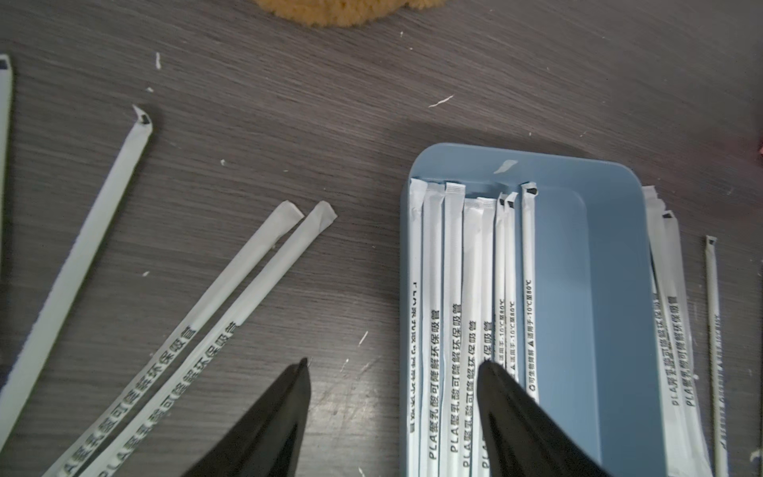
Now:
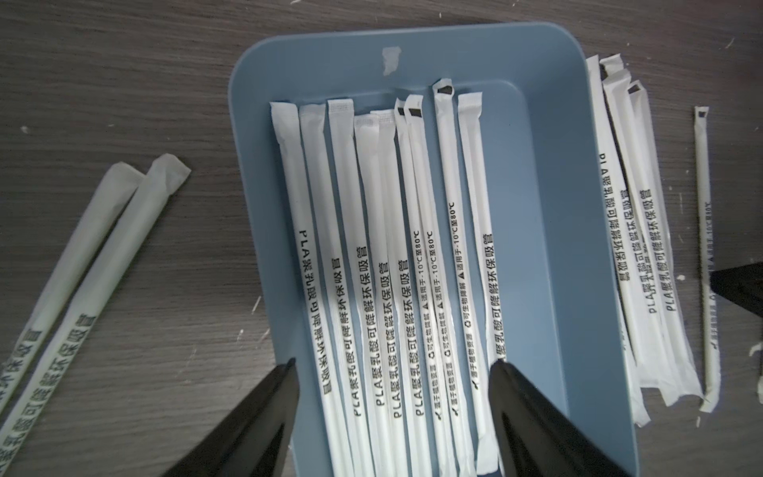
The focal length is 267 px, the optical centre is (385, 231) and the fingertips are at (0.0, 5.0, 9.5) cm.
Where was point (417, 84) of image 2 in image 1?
[510, 182]
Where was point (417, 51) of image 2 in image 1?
[526, 164]
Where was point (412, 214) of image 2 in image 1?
[499, 285]
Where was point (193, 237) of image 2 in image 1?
[326, 271]
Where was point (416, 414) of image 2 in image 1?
[482, 466]
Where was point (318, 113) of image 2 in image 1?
[440, 191]
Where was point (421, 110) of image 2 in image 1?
[513, 202]
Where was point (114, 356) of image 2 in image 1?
[241, 364]
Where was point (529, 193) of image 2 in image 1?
[584, 281]
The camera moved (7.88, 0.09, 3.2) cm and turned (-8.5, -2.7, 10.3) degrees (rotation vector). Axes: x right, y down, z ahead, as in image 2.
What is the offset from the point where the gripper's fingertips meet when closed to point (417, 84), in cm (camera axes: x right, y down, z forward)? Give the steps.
Match in image 1: (510, 182)
Lens distortion: small
Without the rotation = (510, 182) rotated by (8.5, 2.7, -10.3) degrees = (517, 113)
Parallax in x = 517 - 417 = 100 px
Pixels from centre = 517 - 385 = 132 px
Depth = (focal length × move right - pixels from centre × move ahead) / parallax = (267 × 7.88 - 132 × 3.2) / 100 = (2103.96 - 422.4) / 100 = 1681.56 / 100 = 16.8 cm
Right of the camera ≈ 2.0 cm
Down from the camera ≈ -8.6 cm
From the fingertips = (right, down, depth) - fingertips = (2.0, -8.6, 16.8) - (0.0, 5.0, 9.5) = (2.0, -13.6, 7.3) cm
If I closed now, would that point be between the fingertips? no
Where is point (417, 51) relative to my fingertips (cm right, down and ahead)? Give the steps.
Match in image 1: (526, 164)
Lens distortion: small
Without the rotation = (526, 164) rotated by (8.5, 2.7, -10.3) degrees = (532, 90)
Parallax in x = 532 - 417 = 115 px
Pixels from centre = 532 - 385 = 147 px
Depth = (focal length × move right - pixels from centre × move ahead) / parallax = (267 × 7.88 - 147 × 3.2) / 115 = (2103.96 - 470.4) / 115 = 1633.56 / 115 = 14.2 cm
Right of the camera ≈ 1.6 cm
Down from the camera ≈ -9.0 cm
From the fingertips = (right, down, depth) - fingertips = (1.6, -9.0, 14.2) - (0.0, 5.0, 9.5) = (1.6, -14.0, 4.7) cm
If I closed now, would that point be between the fingertips? no
